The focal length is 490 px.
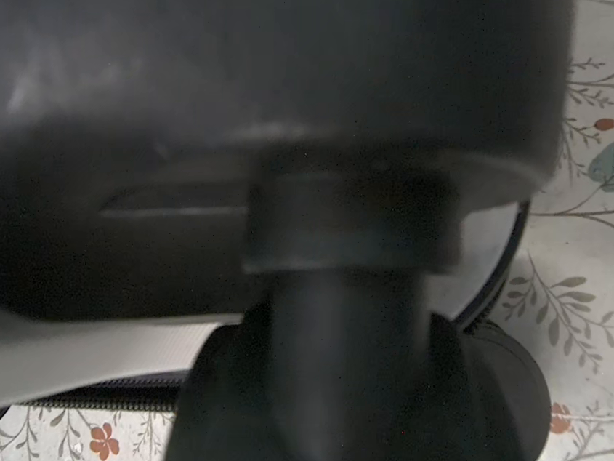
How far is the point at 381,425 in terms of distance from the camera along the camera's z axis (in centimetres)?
6.1

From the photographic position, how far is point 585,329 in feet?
0.700

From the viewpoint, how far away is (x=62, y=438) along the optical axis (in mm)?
297

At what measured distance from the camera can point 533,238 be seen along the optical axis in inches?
8.70

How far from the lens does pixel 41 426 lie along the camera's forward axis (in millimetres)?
301

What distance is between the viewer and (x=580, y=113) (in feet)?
0.711

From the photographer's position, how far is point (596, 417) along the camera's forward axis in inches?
8.30

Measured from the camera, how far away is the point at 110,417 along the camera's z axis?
288 millimetres
